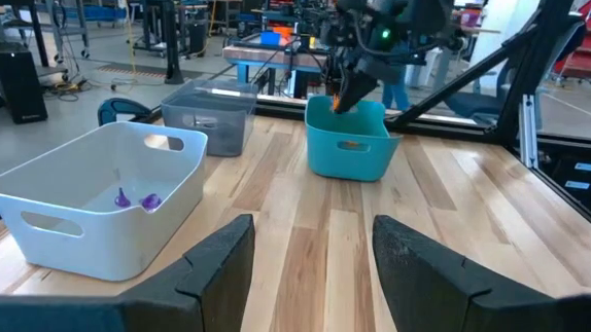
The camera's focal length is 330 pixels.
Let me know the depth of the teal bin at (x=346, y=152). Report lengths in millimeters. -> Its depth is about 489 millimeters.
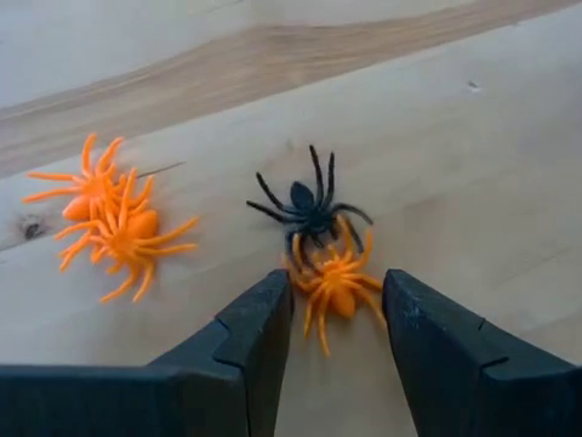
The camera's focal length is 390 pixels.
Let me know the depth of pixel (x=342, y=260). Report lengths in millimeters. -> Its depth is about 103 millimeters.
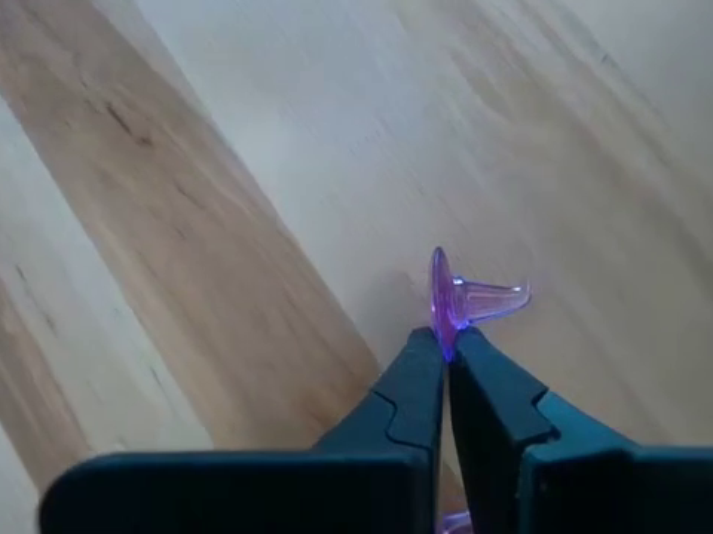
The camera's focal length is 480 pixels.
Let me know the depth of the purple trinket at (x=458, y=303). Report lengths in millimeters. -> Its depth is about 109 millimeters.
